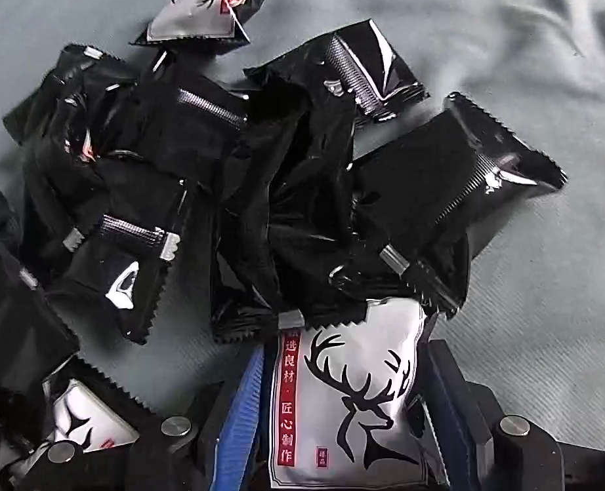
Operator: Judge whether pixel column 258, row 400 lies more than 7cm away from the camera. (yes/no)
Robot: Yes
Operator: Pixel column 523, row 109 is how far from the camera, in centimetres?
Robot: 14.9cm
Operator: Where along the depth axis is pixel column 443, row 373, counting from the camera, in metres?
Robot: 0.092m
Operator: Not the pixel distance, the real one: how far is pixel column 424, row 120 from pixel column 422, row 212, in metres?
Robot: 0.053m
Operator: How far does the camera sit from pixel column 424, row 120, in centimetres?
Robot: 15.1cm
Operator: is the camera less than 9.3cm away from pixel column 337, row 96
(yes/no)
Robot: No
